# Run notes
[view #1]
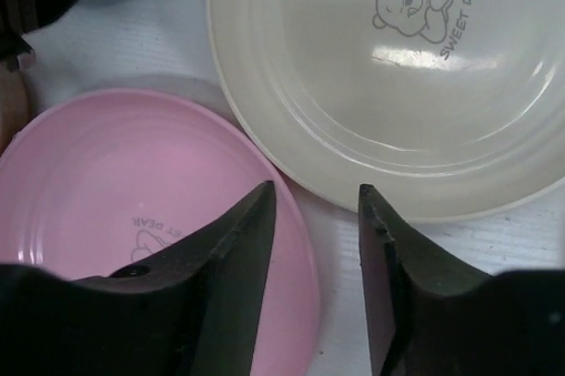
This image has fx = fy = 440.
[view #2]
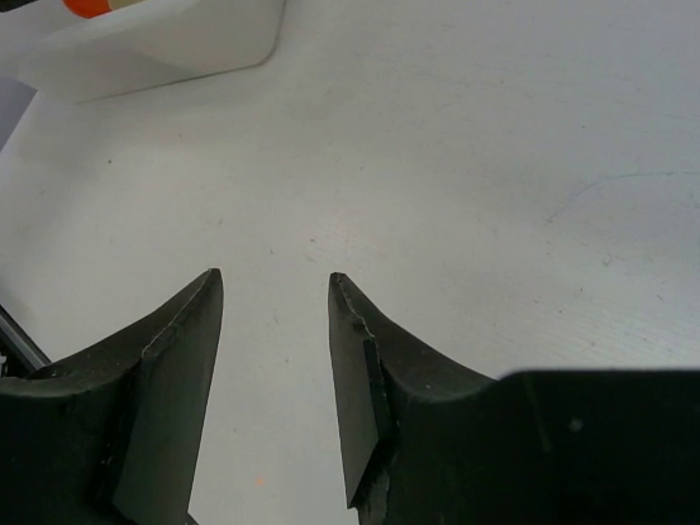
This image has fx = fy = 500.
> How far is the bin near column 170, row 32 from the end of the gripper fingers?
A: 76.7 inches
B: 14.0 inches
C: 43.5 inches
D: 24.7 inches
B
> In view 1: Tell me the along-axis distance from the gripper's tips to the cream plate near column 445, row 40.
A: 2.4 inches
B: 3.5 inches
B
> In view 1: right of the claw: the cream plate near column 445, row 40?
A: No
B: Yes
B
